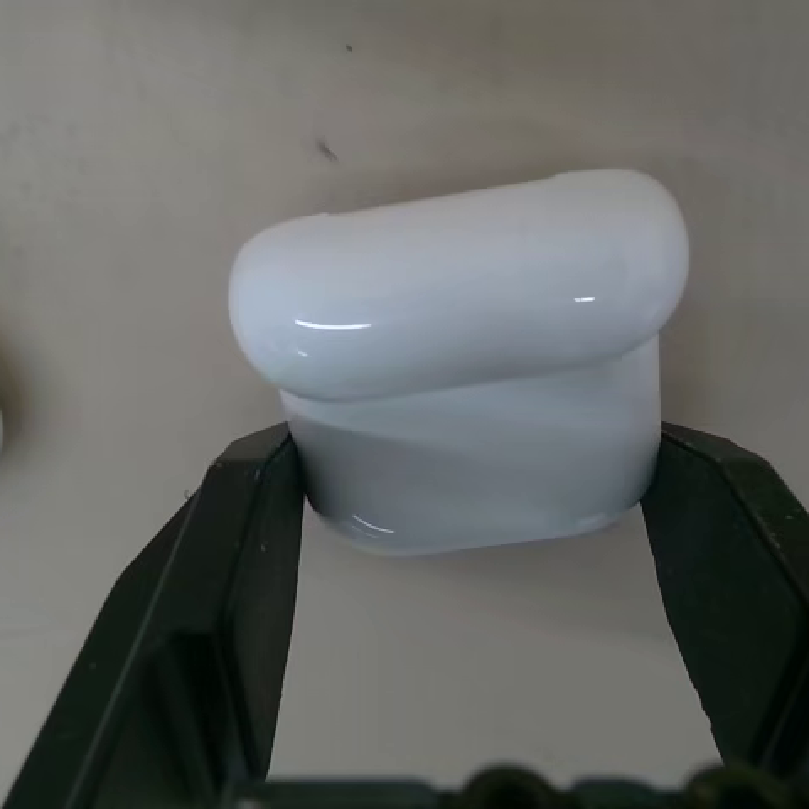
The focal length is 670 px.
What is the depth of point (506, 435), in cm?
8.5
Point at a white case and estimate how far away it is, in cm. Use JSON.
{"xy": [466, 363], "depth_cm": 7.4}
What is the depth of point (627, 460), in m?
0.086
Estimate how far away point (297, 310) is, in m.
0.071
